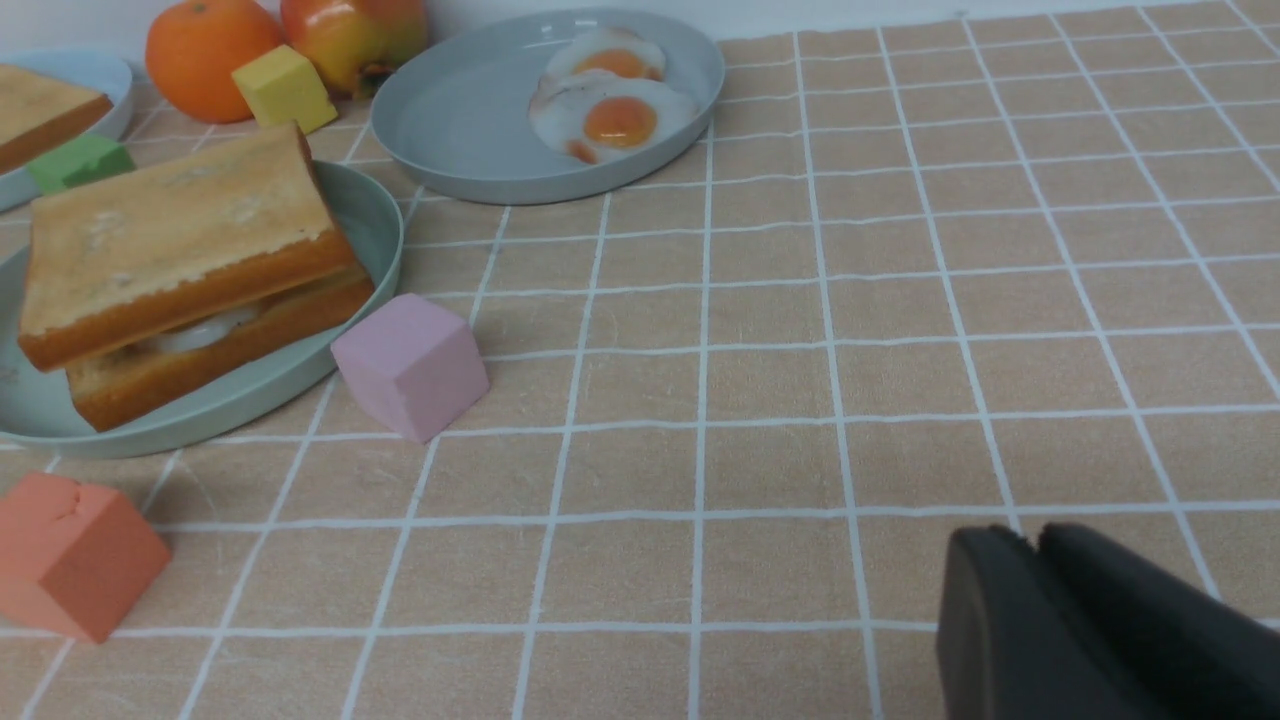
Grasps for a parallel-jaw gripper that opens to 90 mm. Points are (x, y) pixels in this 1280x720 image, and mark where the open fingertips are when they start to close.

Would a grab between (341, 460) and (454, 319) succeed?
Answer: Yes

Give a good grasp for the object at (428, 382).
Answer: [[321, 457], [519, 332]]

